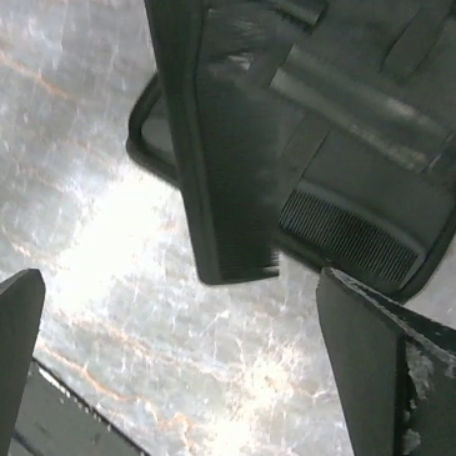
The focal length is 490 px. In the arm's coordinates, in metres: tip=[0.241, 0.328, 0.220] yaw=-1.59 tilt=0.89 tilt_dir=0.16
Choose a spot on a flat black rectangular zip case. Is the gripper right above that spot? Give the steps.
Flat black rectangular zip case: at (414, 76)
Spot straight below the gripper: (245, 244)
Error right in the picture ≈ 0.106 m
Error up in the picture ≈ 0.105 m
Picture right, in the arm's axes = (cos(yaw), sin(yaw)) = (cos(-1.59), sin(-1.59)) = (-0.019, -1.000)
Picture up, in the arm's axes = (-sin(yaw), cos(yaw)) = (1.000, -0.019)
Move = error right * picture right + error up * picture up = 0.106 * (-0.019, -1.000) + 0.105 * (1.000, -0.019) = (0.103, -0.108) m
New position = tip + move = (0.241, 0.328) + (0.103, -0.108) = (0.344, 0.220) m
Distance to move = sqrt(0.103^2 + (-0.108)^2) = 0.149 m
Lined up (within 0.02 m)? 0.149 >= 0.02, so no
